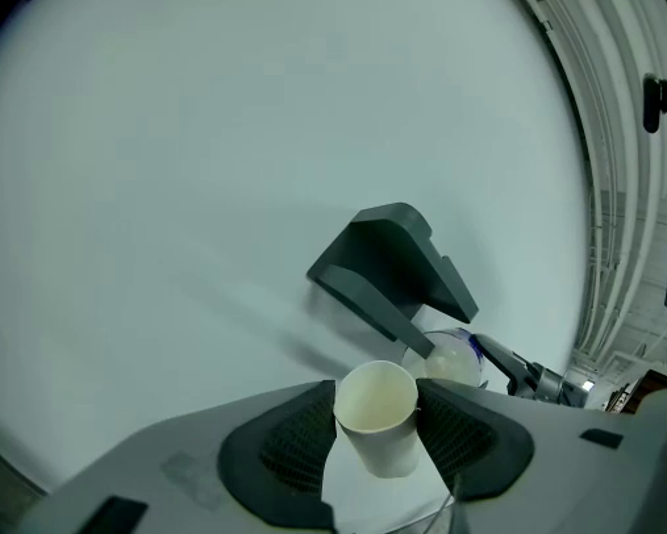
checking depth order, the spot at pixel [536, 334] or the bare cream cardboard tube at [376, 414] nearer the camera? The bare cream cardboard tube at [376, 414]
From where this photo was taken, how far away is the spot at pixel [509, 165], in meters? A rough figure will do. 0.30 m
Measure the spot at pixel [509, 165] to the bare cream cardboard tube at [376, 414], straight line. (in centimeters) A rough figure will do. 52 cm
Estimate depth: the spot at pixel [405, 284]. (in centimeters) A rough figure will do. 26 cm
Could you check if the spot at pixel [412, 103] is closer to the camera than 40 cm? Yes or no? Yes
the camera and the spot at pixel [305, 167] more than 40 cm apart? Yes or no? No
